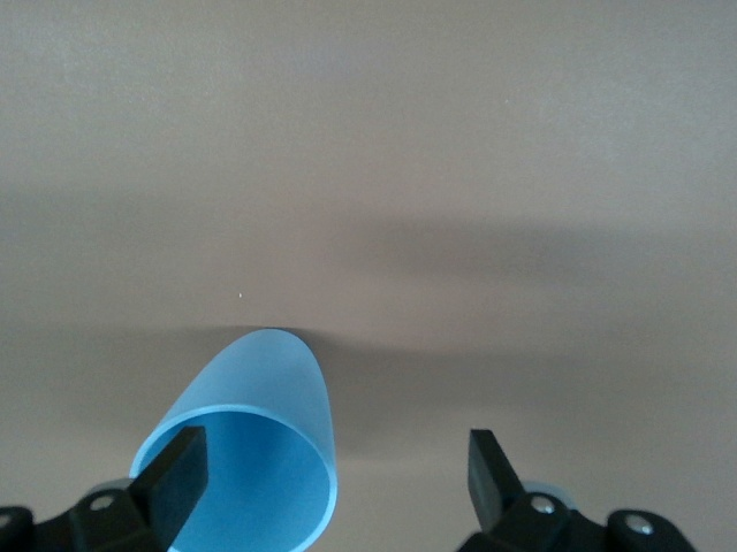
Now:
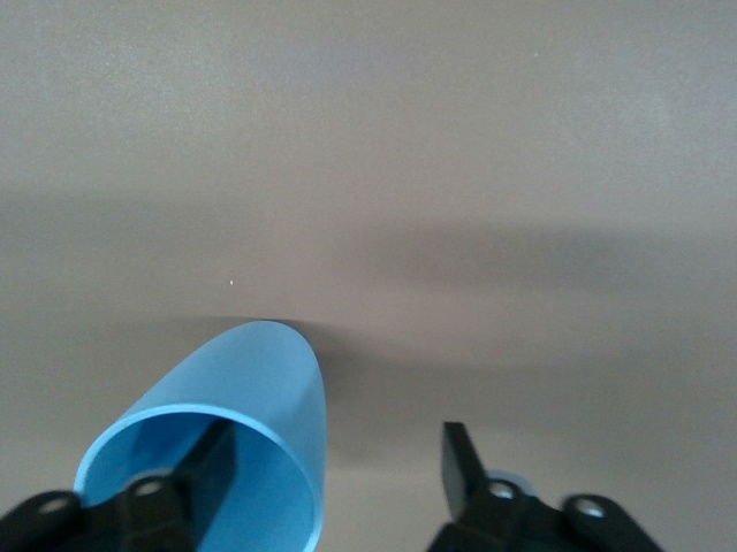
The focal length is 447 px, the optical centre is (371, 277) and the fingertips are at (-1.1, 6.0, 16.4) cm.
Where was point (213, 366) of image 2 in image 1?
[233, 371]
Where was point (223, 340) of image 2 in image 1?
[236, 348]
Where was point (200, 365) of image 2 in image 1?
[222, 370]
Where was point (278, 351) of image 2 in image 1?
[286, 355]
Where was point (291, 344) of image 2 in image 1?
[297, 349]
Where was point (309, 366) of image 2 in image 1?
[316, 369]
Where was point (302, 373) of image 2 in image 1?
[312, 375]
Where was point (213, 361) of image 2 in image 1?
[232, 367]
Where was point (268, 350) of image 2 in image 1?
[278, 355]
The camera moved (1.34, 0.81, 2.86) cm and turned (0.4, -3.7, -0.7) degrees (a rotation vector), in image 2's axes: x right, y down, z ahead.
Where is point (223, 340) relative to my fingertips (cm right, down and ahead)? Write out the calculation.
Match in image 1: (236, 348)
Lens distortion: small
Without the rotation = (236, 348) rotated by (-0.4, 3.7, 0.7) degrees = (266, 349)
Shift in x = 266 - 223 = 43 px
Pixels from centre = 266 - 371 = -105 px
Depth = (focal length · move right - pixels from centre · move ahead) / shift = (447 · 1.34 - (-105) · 2.86) / 43 = (598.98 - (-300.3)) / 43 = 899.28 / 43 = 20.9 cm
Right of the camera = (x - centre x) · depth / focal length = (223 - 371) · 20.9 / 447 = -6.9 cm
Down from the camera = (y - centre y) · depth / focal length = (340 - 277) · 20.9 / 447 = 2.9 cm
Offset = (right, down, depth) - fingertips = (-6.9, 2.9, 20.9) - (-1.1, 6.0, 16.4) = (-5.8, -3.1, 4.5) cm
Between the fingers? no
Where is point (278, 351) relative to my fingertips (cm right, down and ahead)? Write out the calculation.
Match in image 1: (286, 355)
Lens distortion: small
Without the rotation = (286, 355) rotated by (-0.4, 3.7, 0.7) degrees = (315, 357)
Shift in x = 315 - 278 = 37 px
Pixels from centre = 315 - 371 = -56 px
Depth = (focal length · move right - pixels from centre · move ahead) / shift = (447 · 1.34 - (-56) · 2.86) / 37 = (598.98 - (-160.16)) / 37 = 759.14 / 37 = 20.5 cm
Right of the camera = (x - centre x) · depth / focal length = (278 - 371) · 20.5 / 447 = -4.3 cm
Down from the camera = (y - centre y) · depth / focal length = (351 - 277) · 20.5 / 447 = 3.4 cm
Offset = (right, down, depth) - fingertips = (-4.3, 3.4, 20.5) - (-1.1, 6.0, 16.4) = (-3.2, -2.6, 4.1) cm
Between the fingers? no
